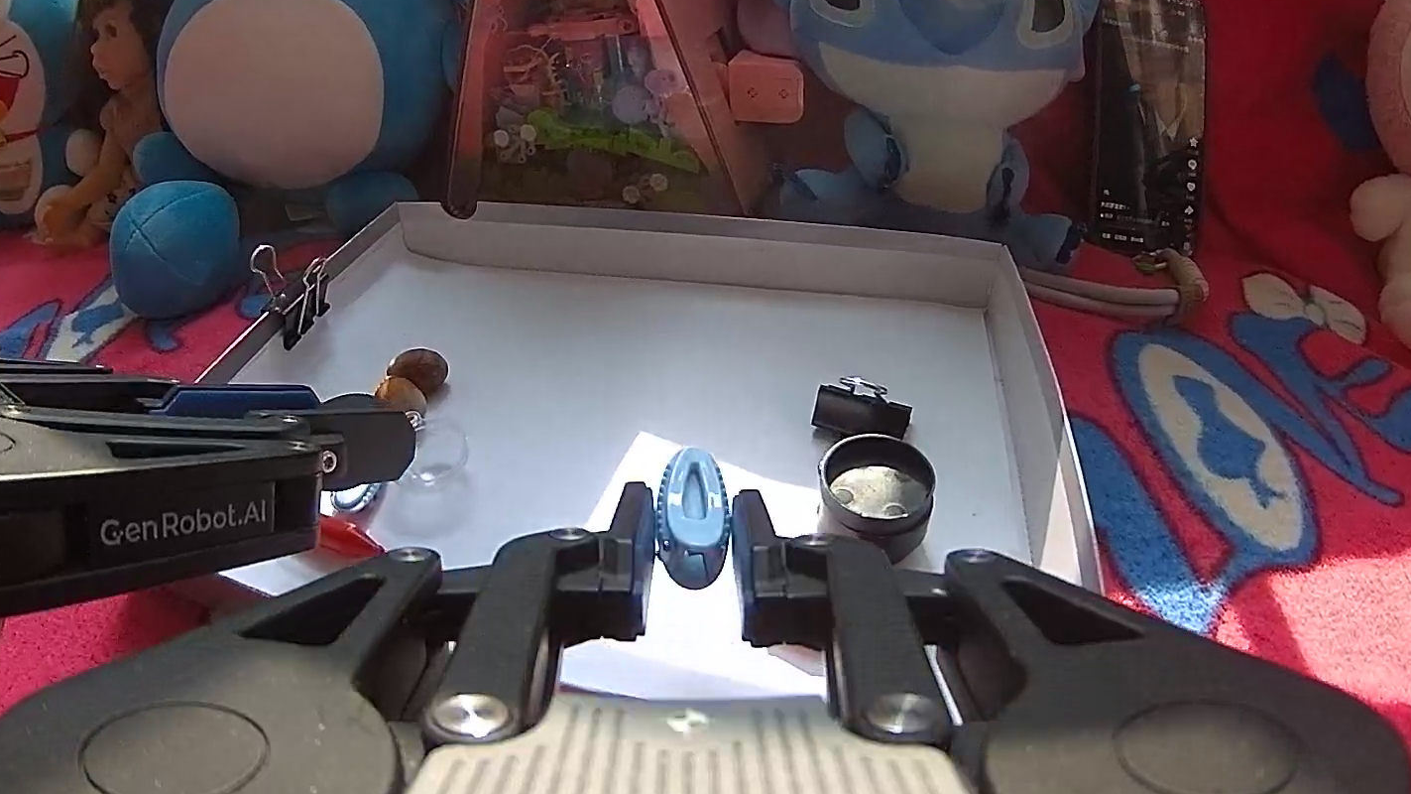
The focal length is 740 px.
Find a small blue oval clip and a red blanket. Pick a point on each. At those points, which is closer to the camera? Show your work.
Small blue oval clip: pixel (694, 512), depth ≈ 12.1 cm
Red blanket: pixel (1295, 484), depth ≈ 21.1 cm
Compare the depths: 12.1 < 21.1
Answer: small blue oval clip
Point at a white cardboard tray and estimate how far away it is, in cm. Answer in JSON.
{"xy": [1017, 299], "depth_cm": 27.5}
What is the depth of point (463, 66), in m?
0.37
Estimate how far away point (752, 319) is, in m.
0.32
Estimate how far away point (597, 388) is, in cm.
28.0
